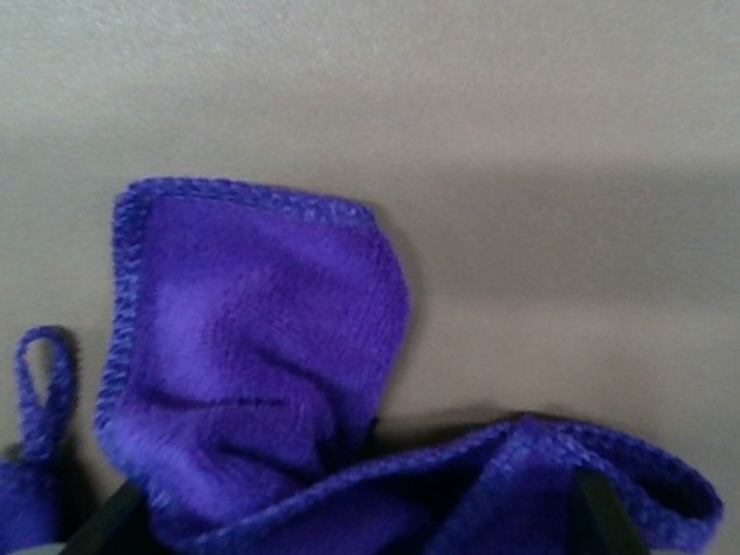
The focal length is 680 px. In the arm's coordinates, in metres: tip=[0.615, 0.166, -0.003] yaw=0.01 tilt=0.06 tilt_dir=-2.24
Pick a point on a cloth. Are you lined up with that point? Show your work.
Cloth: at (262, 322)
Where the gripper would land: (378, 484)
Error right in the image: about -0.022 m
Error up in the image: about 0.045 m
Image right, in the arm's axes = (cos(yaw), sin(yaw)) = (cos(0.01), sin(0.01)) = (1.000, 0.010)
Image up, in the arm's axes = (-sin(yaw), cos(yaw)) = (-0.010, 1.000)
Move = error right * image right + error up * image up = -0.022 * (1.000, 0.010) + 0.045 * (-0.010, 1.000) = (-0.022, 0.045) m
Target = tip + move = (0.615, 0.166) + (-0.022, 0.045) = (0.593, 0.211) m
Length of the move = sqrt((-0.022)^2 + 0.045^2) = 0.050 m
Lined up (within 0.02 m)? 0.050 >= 0.02, so no
